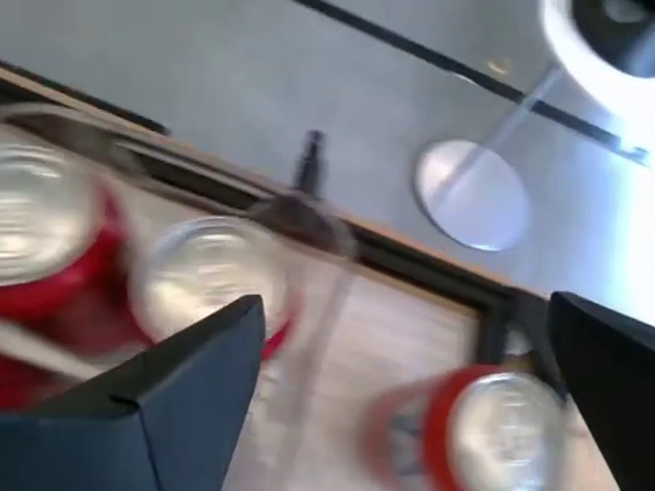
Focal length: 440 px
### Determine whether the point at 359,389 is located at a distance greater than 0.7 metres from the camera.
(A) Yes
(B) No
(B) No

### In this picture, how far from the camera is the point at 317,303?
(A) 0.85 metres
(B) 0.19 metres
(C) 0.31 metres
(D) 0.51 metres
(C) 0.31 metres

### The point at 598,276 vs the point at 521,318: how much deeper into the scene is the first?
(A) 0.61 metres
(B) 1.13 metres
(C) 0.33 metres
(B) 1.13 metres

### Estimate the true distance between the point at 556,192 and the point at 359,389.
(A) 3.11 metres
(B) 1.54 metres
(B) 1.54 metres

### distance camera the point at 556,192
(A) 2.99 metres
(B) 0.82 metres
(C) 0.43 metres
(D) 1.56 metres
(D) 1.56 metres

